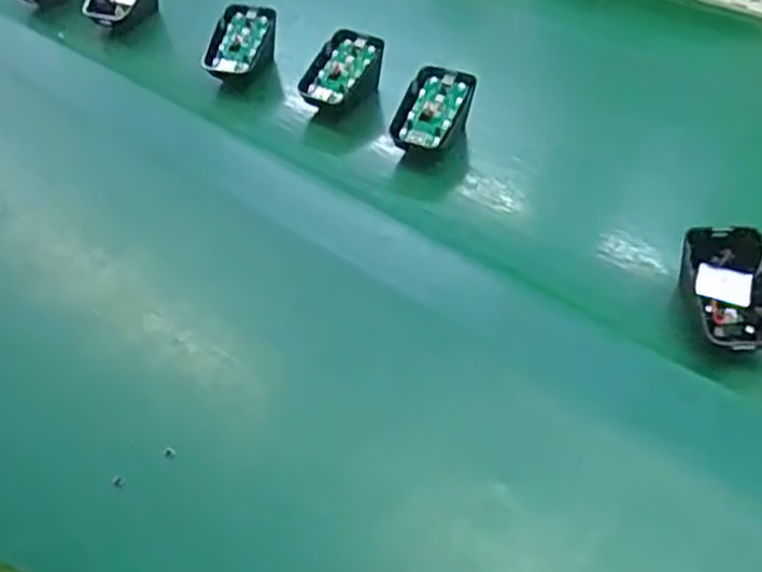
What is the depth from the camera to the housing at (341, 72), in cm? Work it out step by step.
Edges: (370, 35), (320, 110)
Physical size parallel to the image plane ≈ 6.8 cm
Size in pixels = √((370 − 320)² + (110 − 35)²) = 90 px
Focal length ≈ 790 px
Depth = focal length × physical size / size in pixels = 790 × 6.8 / 90 = 59.7 cm
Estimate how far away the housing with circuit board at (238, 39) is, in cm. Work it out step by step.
Edges: (237, 4), (237, 85)
Physical size parallel to the image plane ≈ 6.4 cm
Size in pixels = 85 − 4 = 81 px
Depth = focal length × physical size / size in pixels = 790 × 6.4 / 81 = 62.4 cm
